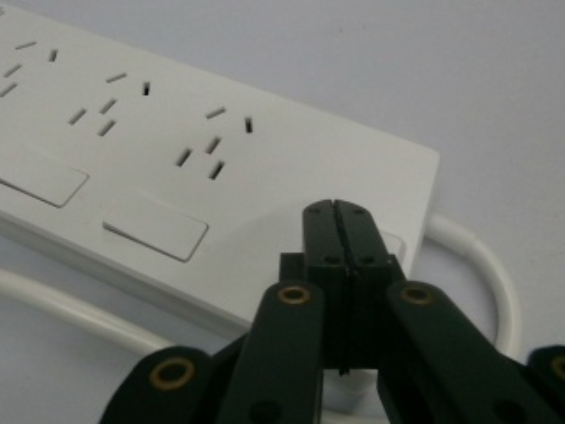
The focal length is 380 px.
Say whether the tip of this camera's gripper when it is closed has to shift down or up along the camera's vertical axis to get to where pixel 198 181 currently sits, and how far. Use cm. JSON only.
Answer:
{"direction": "up", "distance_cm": 1.8}

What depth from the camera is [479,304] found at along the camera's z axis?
133 mm

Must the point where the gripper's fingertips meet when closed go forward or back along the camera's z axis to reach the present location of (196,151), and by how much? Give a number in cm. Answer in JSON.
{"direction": "forward", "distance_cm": 2.0}

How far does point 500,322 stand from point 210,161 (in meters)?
0.11

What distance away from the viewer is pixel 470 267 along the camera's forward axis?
0.14 meters

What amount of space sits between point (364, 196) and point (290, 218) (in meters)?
0.03

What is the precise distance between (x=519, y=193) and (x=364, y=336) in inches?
4.76

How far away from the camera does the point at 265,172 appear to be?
130 mm

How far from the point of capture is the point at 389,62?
20.2 centimetres

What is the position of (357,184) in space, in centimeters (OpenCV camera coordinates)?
(2.5, -0.9, 12.9)

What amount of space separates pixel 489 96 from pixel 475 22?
0.219ft

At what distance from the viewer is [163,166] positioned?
129mm

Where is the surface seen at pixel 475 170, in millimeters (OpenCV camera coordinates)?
(85, -18, 165)

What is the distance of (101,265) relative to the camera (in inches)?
4.53

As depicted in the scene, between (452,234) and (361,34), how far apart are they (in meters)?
0.13

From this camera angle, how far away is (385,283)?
3.05 inches

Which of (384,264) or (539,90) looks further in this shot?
(539,90)

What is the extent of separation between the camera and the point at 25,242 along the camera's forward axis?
13.3 cm

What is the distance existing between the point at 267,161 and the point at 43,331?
3.56 inches

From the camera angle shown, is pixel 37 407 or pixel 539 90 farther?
pixel 539 90

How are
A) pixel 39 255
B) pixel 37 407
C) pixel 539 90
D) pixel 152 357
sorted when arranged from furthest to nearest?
pixel 539 90 → pixel 39 255 → pixel 37 407 → pixel 152 357

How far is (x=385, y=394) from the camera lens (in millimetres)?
74

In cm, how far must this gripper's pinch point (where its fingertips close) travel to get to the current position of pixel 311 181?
2.4

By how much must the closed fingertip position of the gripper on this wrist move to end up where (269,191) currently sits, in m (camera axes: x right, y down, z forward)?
(-0.017, -0.014, 0.012)

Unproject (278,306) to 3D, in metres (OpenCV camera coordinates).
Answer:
(-0.001, 0.017, 0.069)

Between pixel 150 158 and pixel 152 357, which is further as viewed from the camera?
pixel 150 158

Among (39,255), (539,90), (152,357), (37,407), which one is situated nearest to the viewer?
(152,357)
